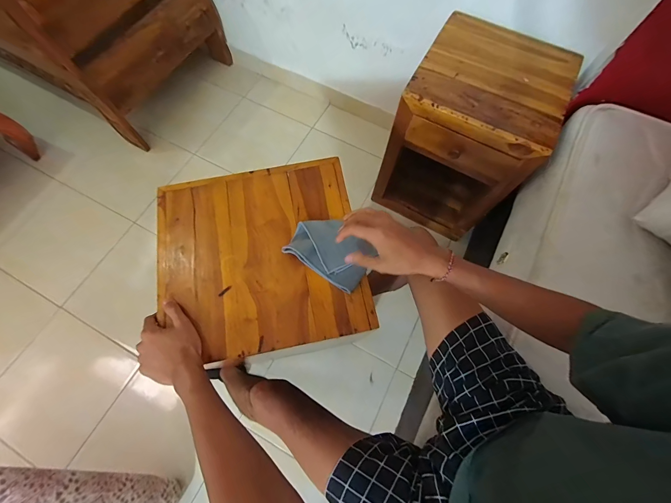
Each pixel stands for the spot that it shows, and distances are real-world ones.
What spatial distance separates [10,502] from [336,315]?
0.75 m

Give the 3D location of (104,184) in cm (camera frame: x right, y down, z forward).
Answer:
(-102.2, -29.8, 129.3)

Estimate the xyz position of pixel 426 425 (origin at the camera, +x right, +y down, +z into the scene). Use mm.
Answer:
(203, 391, 654)

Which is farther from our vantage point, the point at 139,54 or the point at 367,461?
the point at 139,54

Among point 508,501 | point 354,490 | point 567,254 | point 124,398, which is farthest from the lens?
point 124,398

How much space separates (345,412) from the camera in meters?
0.99

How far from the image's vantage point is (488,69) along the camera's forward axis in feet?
2.65

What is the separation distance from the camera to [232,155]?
1.39m

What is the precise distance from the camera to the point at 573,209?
662mm

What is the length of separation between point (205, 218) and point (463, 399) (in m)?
0.59

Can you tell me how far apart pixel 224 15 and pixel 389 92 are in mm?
886

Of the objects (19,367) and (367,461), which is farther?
(19,367)

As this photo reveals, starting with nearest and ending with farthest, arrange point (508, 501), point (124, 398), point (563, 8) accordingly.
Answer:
1. point (508, 501)
2. point (563, 8)
3. point (124, 398)

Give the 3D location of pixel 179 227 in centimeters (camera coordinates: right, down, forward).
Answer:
(-30.3, -4.7, 56.9)

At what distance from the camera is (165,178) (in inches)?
50.66

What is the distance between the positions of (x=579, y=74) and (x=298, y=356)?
125.5cm

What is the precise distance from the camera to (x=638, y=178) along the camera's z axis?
71.0cm

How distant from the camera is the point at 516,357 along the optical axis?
550 mm

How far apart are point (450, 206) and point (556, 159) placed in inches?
18.77

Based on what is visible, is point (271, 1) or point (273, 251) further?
point (271, 1)

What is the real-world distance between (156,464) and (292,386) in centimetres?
81.9

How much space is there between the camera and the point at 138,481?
31.22 inches

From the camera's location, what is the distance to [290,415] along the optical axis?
555mm
